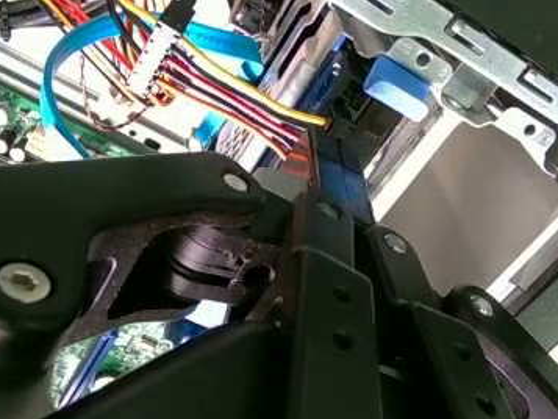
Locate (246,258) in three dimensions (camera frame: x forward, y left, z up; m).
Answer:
(0.114, 0.006, -0.009)

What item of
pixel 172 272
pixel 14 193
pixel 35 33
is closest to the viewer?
pixel 14 193

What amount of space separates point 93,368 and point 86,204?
334 millimetres

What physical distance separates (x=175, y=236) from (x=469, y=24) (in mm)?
81

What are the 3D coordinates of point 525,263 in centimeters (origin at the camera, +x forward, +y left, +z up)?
(17.3, -6.9, -1.5)

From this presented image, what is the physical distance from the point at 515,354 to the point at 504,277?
6.9cm

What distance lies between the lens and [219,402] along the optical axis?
7.5 cm

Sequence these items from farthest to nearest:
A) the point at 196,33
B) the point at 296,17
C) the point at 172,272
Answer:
the point at 296,17 → the point at 196,33 → the point at 172,272

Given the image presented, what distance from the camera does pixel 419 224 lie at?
278mm

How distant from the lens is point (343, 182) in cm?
14.3

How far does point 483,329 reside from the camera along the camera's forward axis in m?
0.114

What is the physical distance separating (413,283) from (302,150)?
51 mm

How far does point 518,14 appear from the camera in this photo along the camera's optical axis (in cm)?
13.1

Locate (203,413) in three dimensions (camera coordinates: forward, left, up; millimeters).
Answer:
(72, 9, -24)

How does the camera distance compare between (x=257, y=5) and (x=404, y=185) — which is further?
(x=257, y=5)

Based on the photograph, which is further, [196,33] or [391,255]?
[196,33]

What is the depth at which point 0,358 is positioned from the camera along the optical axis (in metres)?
0.068

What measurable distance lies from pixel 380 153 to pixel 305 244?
74 mm

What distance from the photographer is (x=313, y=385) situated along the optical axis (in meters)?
0.073

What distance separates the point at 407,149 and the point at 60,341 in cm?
12.1

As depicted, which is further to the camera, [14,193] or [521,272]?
[521,272]

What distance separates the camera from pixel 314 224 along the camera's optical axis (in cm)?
11.5

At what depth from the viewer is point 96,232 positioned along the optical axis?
85 mm
